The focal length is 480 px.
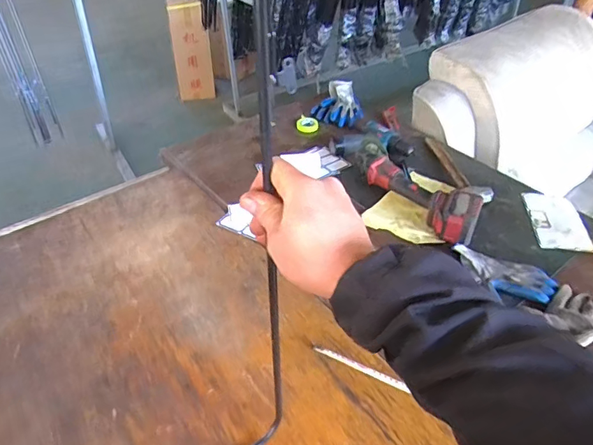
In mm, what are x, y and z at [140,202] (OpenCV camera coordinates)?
(-392, -51, 1199)

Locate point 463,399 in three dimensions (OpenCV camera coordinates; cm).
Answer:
(10.9, 11.6, 31.3)

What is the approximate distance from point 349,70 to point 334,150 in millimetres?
1339

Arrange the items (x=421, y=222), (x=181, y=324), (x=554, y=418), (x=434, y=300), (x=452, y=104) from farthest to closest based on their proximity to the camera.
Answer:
(x=452, y=104) → (x=421, y=222) → (x=181, y=324) → (x=434, y=300) → (x=554, y=418)

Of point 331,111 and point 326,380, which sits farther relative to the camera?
point 331,111

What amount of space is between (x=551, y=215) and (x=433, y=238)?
1.023 feet

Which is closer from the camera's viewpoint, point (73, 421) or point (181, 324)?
point (73, 421)

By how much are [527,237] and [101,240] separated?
0.988m

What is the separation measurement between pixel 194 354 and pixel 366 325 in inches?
23.16

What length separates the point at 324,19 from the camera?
2293mm

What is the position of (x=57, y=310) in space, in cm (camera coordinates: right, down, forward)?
(-47.2, 17.3, 93.8)

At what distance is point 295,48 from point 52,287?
5.688 feet

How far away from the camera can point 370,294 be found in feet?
1.122

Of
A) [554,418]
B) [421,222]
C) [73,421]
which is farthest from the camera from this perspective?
[421,222]

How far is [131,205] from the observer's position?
46.83 inches

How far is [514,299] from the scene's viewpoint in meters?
0.938

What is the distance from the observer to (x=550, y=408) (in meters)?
0.277

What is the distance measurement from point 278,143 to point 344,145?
23.8 cm

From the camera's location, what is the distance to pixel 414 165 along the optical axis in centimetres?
128.0

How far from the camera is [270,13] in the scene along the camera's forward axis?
90.10 inches

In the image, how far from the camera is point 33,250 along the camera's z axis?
1.059 meters

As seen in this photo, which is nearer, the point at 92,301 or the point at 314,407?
the point at 314,407

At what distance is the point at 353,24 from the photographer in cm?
241.5
